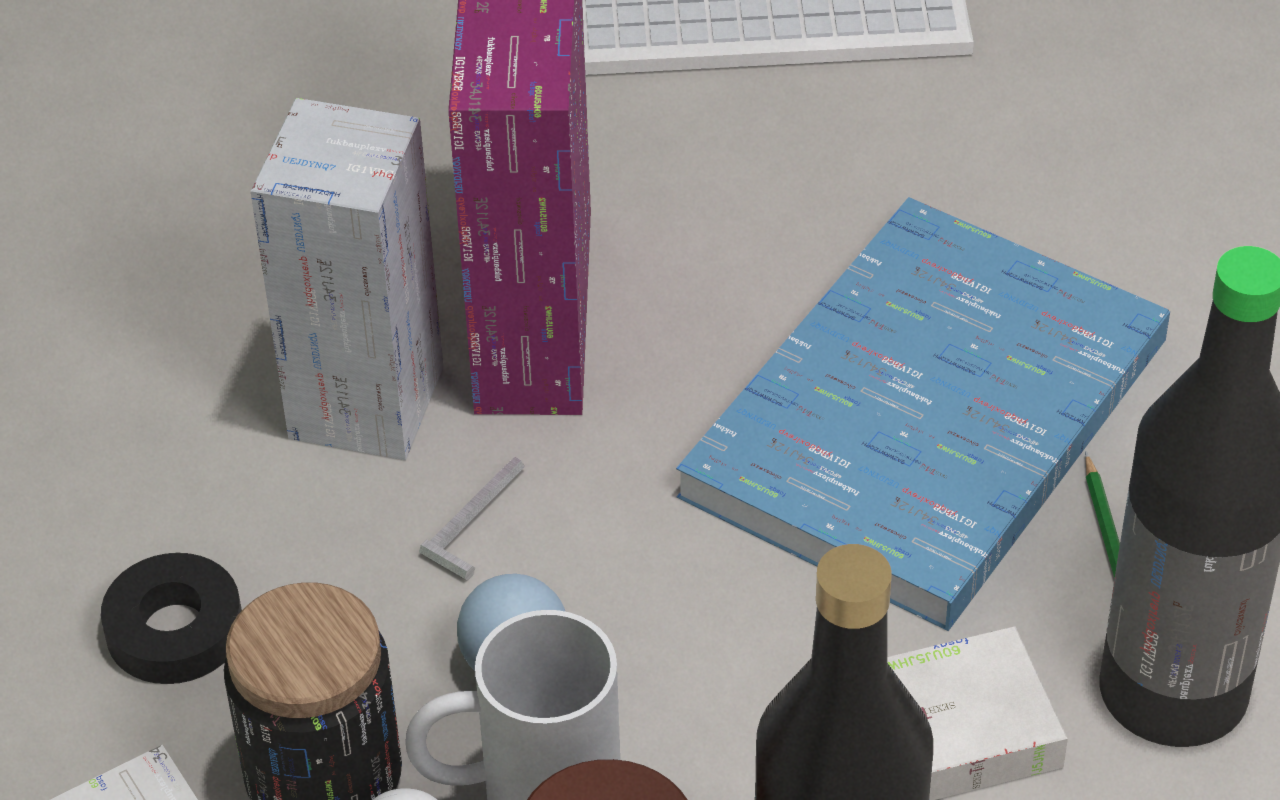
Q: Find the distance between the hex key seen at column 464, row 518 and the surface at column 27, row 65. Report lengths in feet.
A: 1.5
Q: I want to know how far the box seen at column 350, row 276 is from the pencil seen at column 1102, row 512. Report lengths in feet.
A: 1.4
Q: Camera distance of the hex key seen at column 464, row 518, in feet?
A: 5.4
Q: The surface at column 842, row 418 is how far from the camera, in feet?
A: 5.4
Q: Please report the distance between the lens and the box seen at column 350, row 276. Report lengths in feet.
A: 5.2
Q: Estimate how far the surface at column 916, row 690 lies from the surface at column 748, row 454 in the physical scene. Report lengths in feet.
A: 0.6
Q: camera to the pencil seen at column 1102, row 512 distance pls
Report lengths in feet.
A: 5.3
